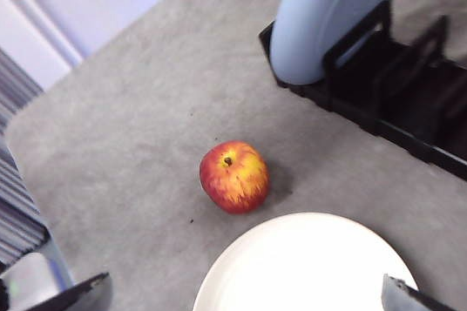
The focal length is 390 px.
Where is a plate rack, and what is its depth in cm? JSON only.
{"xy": [458, 113], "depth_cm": 38.3}
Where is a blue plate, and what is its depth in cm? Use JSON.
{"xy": [319, 30], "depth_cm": 37.0}
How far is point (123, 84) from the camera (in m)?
0.656
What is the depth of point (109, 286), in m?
0.127
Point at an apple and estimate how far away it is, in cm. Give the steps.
Position in the image: (234, 177)
Edge pixels: (209, 150), (262, 203)
Apparent span = sqrt((262 - 209)^2 + (203 - 150)^2) = 75 px
True span ≈ 7.8 cm
Distance from the camera = focal length * true span / apparent span = 390 * 7.8 / 75 = 40.6 cm
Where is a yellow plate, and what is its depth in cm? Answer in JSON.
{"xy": [301, 305], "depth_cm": 36.2}
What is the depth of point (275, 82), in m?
0.530
